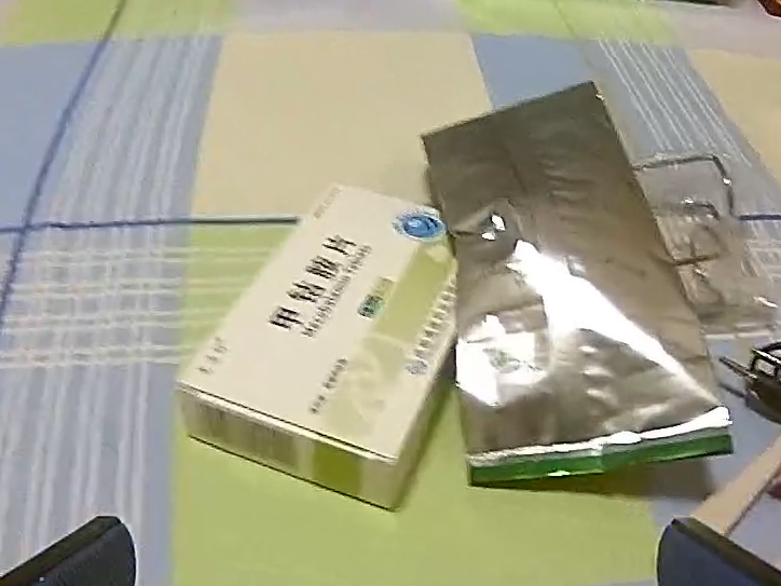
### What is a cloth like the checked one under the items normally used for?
It is normally used to cover a surface such as a table or bed.

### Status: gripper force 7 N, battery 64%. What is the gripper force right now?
It's 7 N.

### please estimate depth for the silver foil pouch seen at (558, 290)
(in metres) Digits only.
0.264

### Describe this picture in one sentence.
A white and green box with Chinese writing lies beside a shiny silver packet on a colourful checked cloth, with a few other items at the right edge.

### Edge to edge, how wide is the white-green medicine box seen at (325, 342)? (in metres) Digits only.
0.074

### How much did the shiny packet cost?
I can't tell from the photo.

